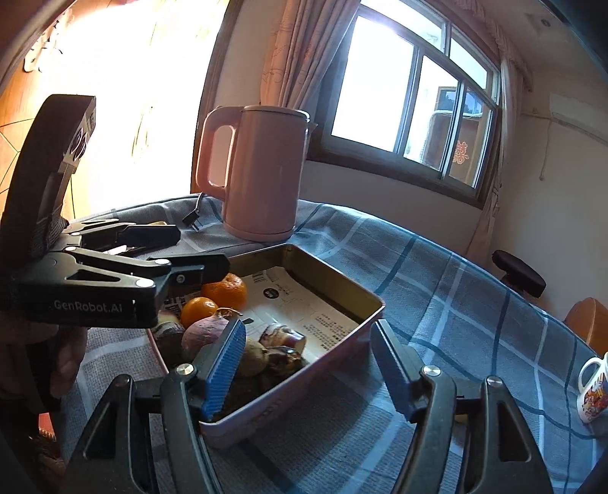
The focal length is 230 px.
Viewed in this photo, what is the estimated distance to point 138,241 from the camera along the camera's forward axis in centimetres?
15.6

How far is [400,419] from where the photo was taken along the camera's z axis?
15.1 cm

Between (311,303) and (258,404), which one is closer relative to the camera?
(258,404)

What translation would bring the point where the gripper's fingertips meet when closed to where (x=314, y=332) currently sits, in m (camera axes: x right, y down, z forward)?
(0.007, 0.036, 0.103)

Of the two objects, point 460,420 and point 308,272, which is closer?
point 460,420

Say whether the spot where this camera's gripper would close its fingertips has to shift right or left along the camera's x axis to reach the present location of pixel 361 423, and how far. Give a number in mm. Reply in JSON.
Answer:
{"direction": "right", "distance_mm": 42}

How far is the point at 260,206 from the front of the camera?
1.237 ft

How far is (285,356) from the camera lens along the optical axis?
14.7 centimetres

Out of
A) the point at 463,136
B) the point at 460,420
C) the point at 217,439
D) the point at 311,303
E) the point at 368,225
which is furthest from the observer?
the point at 463,136

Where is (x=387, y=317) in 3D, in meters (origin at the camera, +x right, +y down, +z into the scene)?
(0.102, 0.071, 0.276)

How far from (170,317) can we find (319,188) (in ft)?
3.661

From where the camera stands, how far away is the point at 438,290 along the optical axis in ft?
1.057

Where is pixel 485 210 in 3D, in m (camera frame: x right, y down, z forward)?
(1.732, -0.495, 1.729)

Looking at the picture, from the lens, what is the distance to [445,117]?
1290 millimetres

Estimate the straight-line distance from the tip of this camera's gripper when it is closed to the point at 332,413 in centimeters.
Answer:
8.9

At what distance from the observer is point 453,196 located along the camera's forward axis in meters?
1.557

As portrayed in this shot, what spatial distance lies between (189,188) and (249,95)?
53.8 centimetres

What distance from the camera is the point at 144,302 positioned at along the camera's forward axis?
7.3 centimetres

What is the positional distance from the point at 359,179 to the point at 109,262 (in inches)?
51.20

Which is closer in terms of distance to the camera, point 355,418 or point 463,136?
point 355,418

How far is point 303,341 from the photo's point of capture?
18.2cm

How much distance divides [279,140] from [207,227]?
200mm

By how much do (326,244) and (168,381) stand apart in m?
0.357

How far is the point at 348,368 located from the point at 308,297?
0.106 metres

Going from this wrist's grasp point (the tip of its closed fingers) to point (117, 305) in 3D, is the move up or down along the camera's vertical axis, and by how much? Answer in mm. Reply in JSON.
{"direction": "up", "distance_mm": 19}

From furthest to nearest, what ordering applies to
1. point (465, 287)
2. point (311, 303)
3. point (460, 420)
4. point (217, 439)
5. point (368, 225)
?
point (368, 225) > point (465, 287) > point (311, 303) > point (460, 420) > point (217, 439)

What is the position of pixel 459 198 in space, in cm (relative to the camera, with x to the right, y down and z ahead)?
(128.1, -52.6, 159.7)
